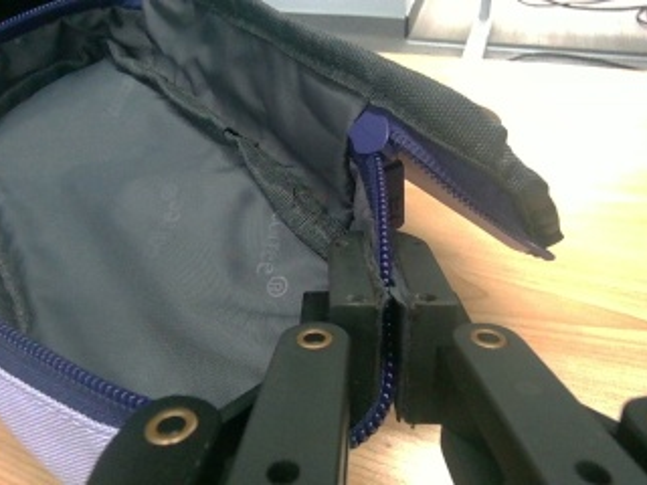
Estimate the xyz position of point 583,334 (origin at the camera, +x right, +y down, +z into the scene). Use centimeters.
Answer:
(11.4, 4.1, 18.9)

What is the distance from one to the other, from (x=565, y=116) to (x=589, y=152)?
0.127 feet

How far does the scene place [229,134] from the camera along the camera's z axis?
0.552ft

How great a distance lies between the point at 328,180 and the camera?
0.133 metres

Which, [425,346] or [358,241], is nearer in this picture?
[425,346]

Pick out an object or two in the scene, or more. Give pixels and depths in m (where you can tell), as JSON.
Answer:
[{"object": "pouch", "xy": [130, 233]}, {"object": "blue zipper tape", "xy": [383, 251], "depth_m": 0.094}]

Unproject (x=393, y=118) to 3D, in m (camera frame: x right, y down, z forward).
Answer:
(0.015, -0.027, 0.096)

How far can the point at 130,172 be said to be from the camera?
6.64 inches

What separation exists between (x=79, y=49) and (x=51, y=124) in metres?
0.044

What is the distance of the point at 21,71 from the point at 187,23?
0.084 m

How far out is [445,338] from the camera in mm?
75

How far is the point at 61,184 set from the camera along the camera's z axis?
0.171 metres

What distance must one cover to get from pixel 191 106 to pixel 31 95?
8.8cm

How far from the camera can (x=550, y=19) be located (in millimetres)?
1627

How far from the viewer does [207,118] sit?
0.174 m

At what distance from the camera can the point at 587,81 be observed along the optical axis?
1.012 feet

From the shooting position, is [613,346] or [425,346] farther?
[613,346]

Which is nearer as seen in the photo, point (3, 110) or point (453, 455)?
point (453, 455)
